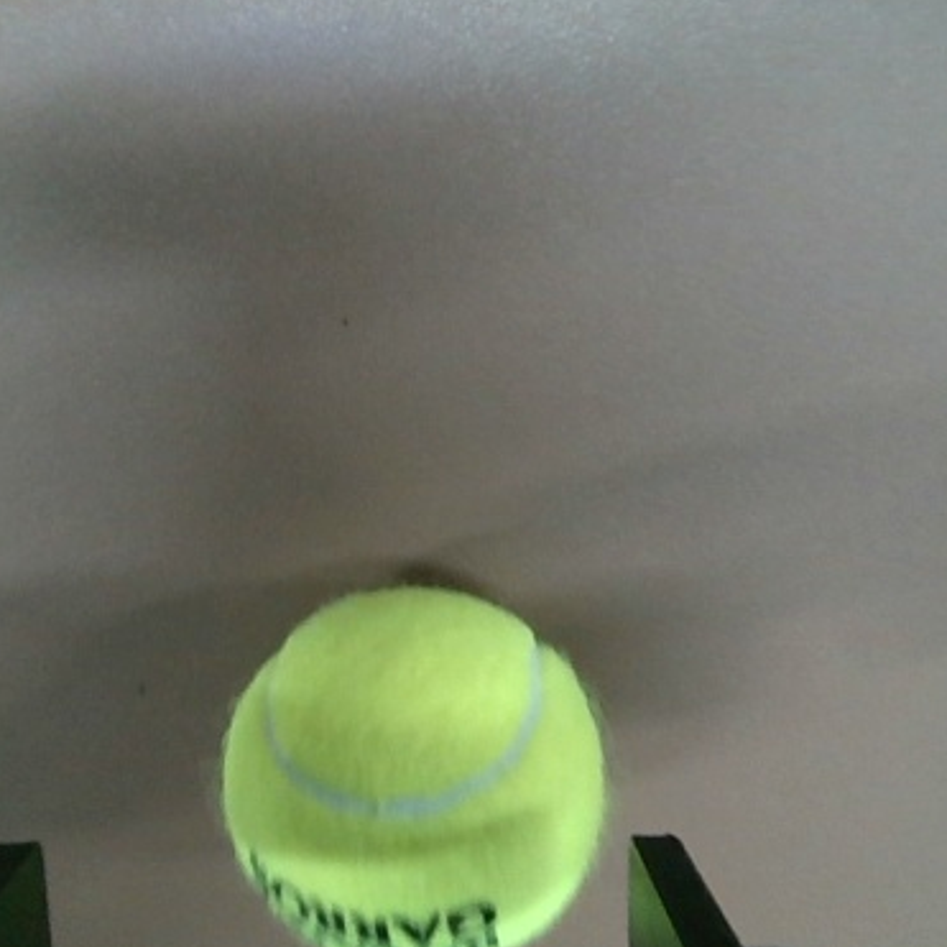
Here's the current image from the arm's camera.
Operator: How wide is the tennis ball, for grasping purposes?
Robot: approximately 2.5 inches
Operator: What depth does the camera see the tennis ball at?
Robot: approximately 6.1 inches
